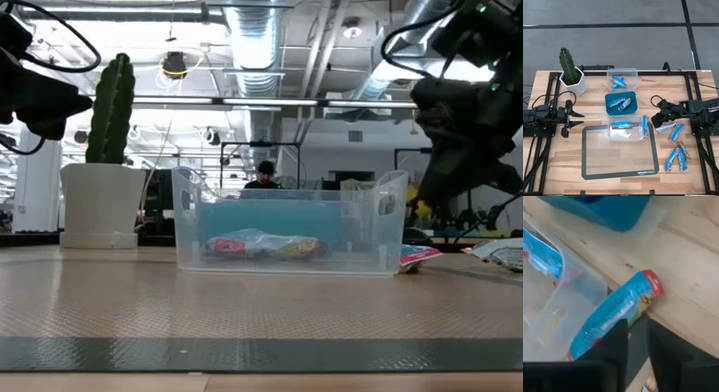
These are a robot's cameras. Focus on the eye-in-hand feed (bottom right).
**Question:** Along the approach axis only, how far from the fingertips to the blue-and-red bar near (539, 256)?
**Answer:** About 132 mm.

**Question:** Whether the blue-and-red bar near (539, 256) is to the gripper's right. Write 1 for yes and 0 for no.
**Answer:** 0

